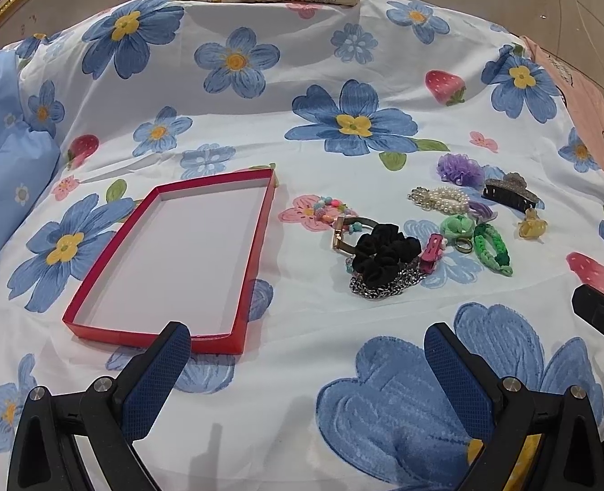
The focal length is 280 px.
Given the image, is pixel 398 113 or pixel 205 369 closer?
pixel 205 369

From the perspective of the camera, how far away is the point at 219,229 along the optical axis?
0.35 meters

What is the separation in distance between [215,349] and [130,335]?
82mm

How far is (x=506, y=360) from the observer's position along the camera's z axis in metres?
0.16

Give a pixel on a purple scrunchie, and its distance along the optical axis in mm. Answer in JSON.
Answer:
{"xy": [458, 170], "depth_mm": 385}

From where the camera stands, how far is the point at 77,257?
12.79 inches

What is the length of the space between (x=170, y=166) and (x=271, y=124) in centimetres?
22.6

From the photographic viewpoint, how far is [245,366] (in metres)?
0.20

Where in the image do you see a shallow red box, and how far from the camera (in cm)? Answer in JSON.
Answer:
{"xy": [257, 237], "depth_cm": 28.9}

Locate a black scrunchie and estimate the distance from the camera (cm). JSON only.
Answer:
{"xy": [384, 256], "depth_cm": 25.2}

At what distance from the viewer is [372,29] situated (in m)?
0.50

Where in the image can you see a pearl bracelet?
[442,199]

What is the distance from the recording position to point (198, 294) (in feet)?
0.87

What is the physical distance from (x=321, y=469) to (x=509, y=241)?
1.060 feet

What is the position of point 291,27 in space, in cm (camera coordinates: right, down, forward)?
(-2.7, -48.1, 47.9)

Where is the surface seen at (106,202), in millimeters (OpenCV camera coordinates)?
(-369, -80, 428)

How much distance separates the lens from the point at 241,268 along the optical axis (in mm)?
289

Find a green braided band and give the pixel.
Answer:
(493,248)

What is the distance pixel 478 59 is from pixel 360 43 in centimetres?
33.2

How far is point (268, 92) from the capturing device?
0.54 meters

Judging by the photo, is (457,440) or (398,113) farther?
(398,113)

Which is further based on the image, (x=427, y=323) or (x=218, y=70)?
(x=218, y=70)
